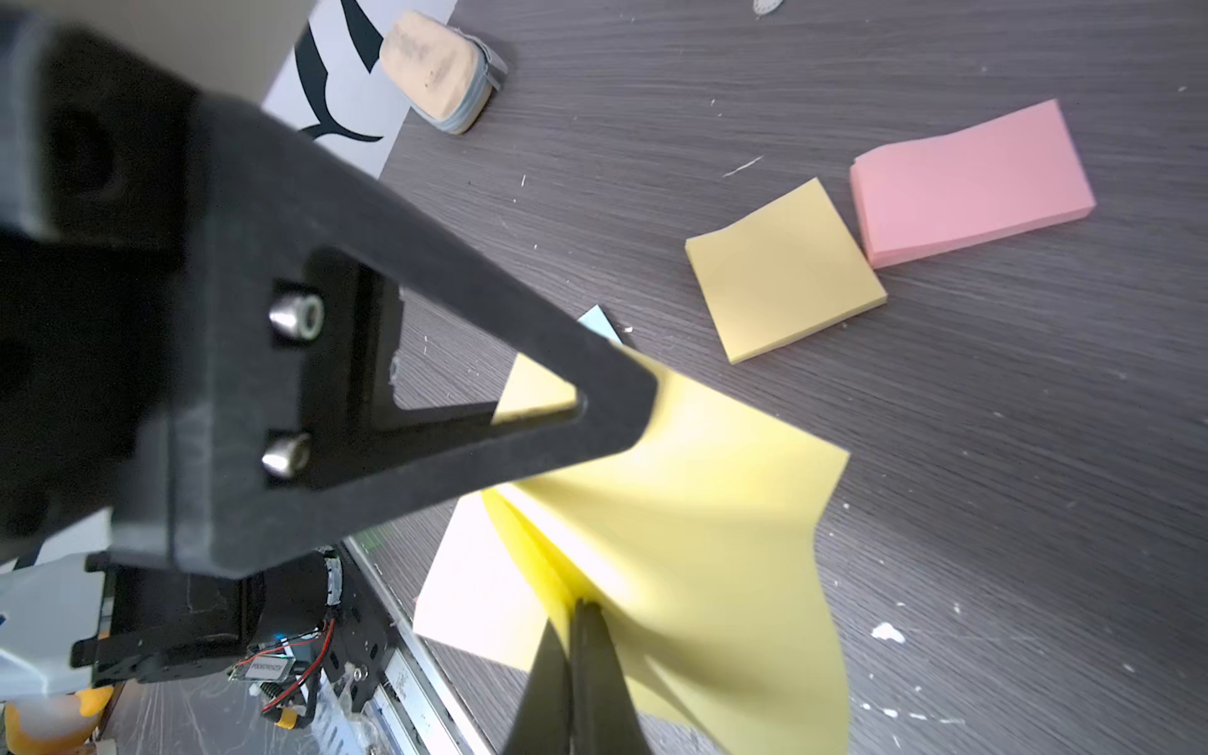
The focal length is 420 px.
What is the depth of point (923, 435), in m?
0.19
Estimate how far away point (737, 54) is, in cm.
28.1
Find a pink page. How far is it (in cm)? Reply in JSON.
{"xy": [979, 184], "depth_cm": 18.7}
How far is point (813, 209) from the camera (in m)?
0.23
